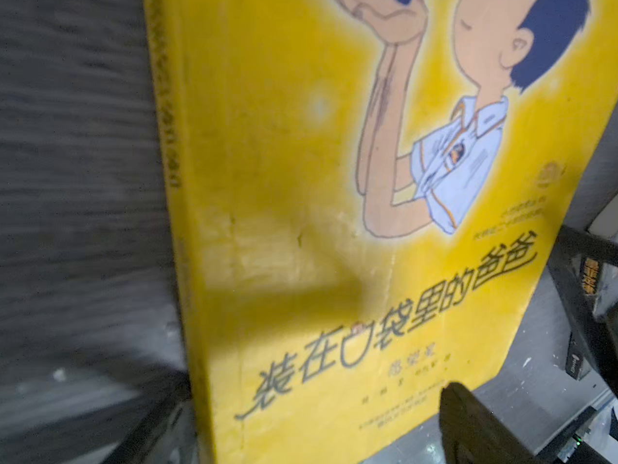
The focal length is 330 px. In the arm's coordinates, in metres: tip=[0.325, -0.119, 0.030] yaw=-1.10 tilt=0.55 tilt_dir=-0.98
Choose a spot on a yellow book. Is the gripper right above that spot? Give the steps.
Yellow book: pixel (389, 83)
Where the gripper would land: (304, 393)
Error right in the image: about 0.021 m
Error up in the image: about 0.080 m
Image right, in the arm's axes = (cos(yaw), sin(yaw)) = (cos(-1.10), sin(-1.10)) = (0.454, -0.891)
Image up, in the arm's axes = (-sin(yaw), cos(yaw)) = (0.891, 0.454)
Move = error right * image right + error up * image up = 0.021 * (0.454, -0.891) + 0.080 * (0.891, 0.454) = (0.081, 0.018) m
Goal = tip + move = (0.325, -0.119) + (0.081, 0.018) = (0.406, -0.101) m
Length of the move = sqrt(0.081^2 + 0.018^2) = 0.083 m
Lined up (within 0.02 m)? 0.083 >= 0.02, so no
